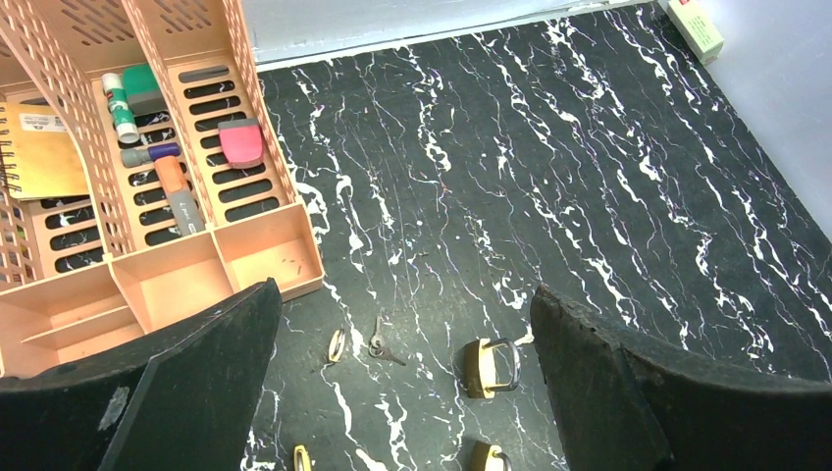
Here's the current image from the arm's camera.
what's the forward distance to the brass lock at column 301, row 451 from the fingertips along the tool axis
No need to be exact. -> 1 centimetre
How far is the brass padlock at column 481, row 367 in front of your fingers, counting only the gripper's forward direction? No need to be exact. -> 9 centimetres
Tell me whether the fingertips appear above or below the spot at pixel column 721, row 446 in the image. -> above
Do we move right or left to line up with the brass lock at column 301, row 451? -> left
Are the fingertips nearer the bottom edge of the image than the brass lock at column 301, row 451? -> no
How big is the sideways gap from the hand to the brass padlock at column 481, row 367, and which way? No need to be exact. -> right: 7 centimetres
